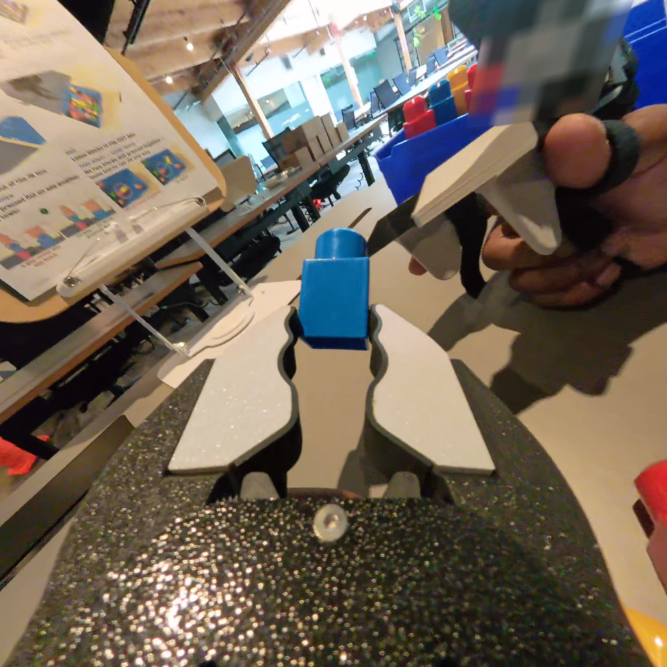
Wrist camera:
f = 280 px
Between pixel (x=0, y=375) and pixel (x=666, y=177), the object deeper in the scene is pixel (x=0, y=375).
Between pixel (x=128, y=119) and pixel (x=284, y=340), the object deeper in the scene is pixel (x=128, y=119).
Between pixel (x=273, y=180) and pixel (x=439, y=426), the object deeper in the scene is pixel (x=273, y=180).
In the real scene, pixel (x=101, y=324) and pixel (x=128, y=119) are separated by 57.9 inches, point to point.
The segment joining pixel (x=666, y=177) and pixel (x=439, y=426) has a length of 6.9 inches.
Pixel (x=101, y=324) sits 57.8 inches from the camera.
